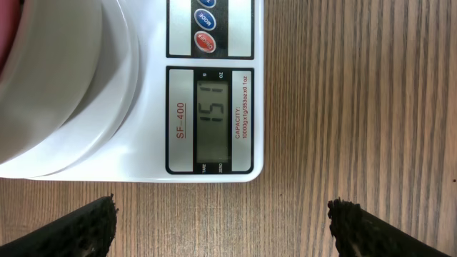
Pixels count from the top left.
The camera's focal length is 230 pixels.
> Looking through the camera, how would the blue button at <205, 20> have to move, left/right, up/down and forward/back, to end up at the bowl at <46, 75>?
(1) 41 millimetres right, 53 millimetres down, 77 millimetres back
(2) 41 millimetres left, 53 millimetres up, 77 millimetres back
(3) 41 millimetres left, 53 millimetres down, 77 millimetres back
(4) 41 millimetres right, 53 millimetres up, 77 millimetres back
(3)
> To end up at the red button at <205, 42>, should the bowl at <46, 75> be nudged left or right?
(1) left
(2) right
(2)
> In image coordinates, must the blue button at <205, 20> move up or down to reach the grey display?
(1) down
(2) up
(1)
> In terms of distance from the camera, is the bowl at <46, 75> closer or farther than the grey display?
(1) farther
(2) closer
(2)
> Taking the grey display as the reference point, is the bowl at <46, 75> to the right or to the left in the picture?
(1) right
(2) left
(2)
> Is the bowl at <46, 75> sitting left or right of the scale at <164, 125> in the photo?
(1) left
(2) right
(1)
> Should the scale at <164, 125> go down or up in the frame in order to reach the blue button at <205, 20>?
(1) down
(2) up
(2)
